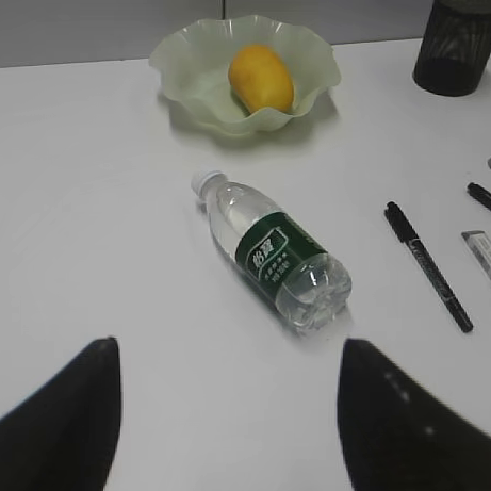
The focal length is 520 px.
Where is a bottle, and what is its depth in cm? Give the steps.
Location: (307, 284)
Endpoints: (241, 269), (291, 219)
Size in the image = sqrt((291 - 241)^2 + (269 - 219)^2) = 71 px
True size ≈ 5.7 cm
Distance from the camera = focal length * true size / size in the image = 520 * 5.7 / 71 = 41.7 cm
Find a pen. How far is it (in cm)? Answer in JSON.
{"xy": [406, 234], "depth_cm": 46.7}
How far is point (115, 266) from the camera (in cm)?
45.2
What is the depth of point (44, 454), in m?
0.07
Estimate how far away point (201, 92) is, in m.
0.64
